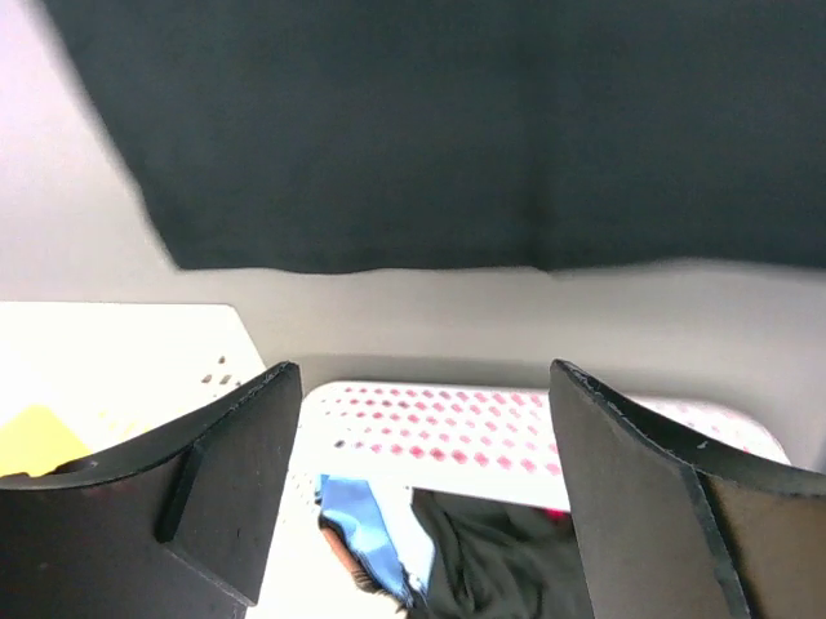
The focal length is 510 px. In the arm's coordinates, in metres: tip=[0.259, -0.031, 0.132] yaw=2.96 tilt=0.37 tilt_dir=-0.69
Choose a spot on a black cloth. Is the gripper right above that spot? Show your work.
Black cloth: pixel (307, 136)
Where the gripper would land: (505, 200)
Gap right in the image ≈ -0.097 m
Gap up in the image ≈ 0.021 m
Image right, in the arm's axes = (cos(yaw), sin(yaw)) = (cos(2.96), sin(2.96)) = (-0.984, 0.181)
Image up, in the arm's axes = (-sin(yaw), cos(yaw)) = (-0.181, -0.984)
Move = gap right × image right + gap up × image up = -0.097 × (-0.984, 0.181) + 0.021 × (-0.181, -0.984) = (0.092, -0.038) m
New position = tip + move = (0.259, -0.031) + (0.092, -0.038) = (0.351, -0.069) m
Distance to move = √(0.092² + (-0.038)²) = 0.100 m
Lined up (within 0.02 m)? 0.100 ≥ 0.02, so no
